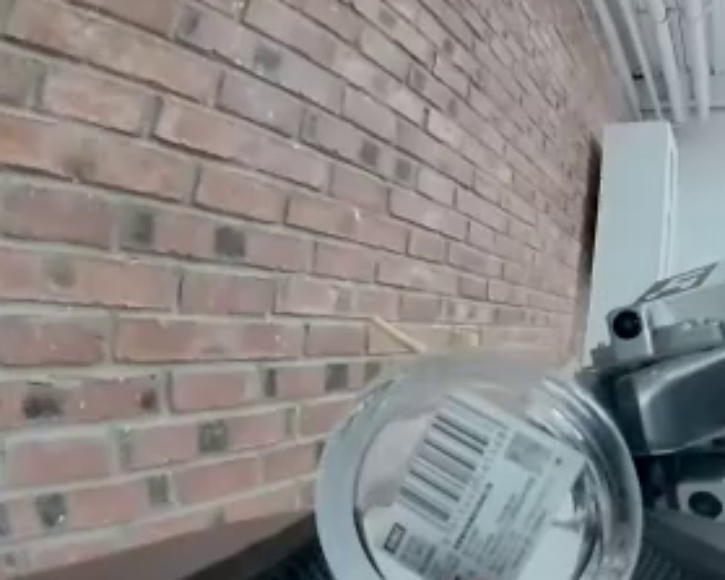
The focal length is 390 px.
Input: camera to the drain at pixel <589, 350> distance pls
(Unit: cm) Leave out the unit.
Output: Not in frame
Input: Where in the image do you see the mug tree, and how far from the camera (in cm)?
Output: Not in view
Input: Do you have the cup in sight?
Output: Yes
